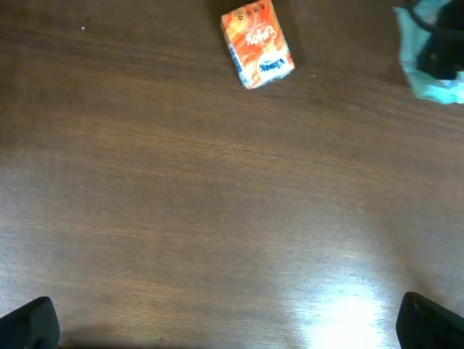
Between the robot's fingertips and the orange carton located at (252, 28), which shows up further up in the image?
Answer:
the orange carton located at (252, 28)
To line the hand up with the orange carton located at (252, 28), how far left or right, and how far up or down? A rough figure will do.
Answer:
right by 22 mm, up by 68 mm
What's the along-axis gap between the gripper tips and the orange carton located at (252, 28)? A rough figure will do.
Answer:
305 mm
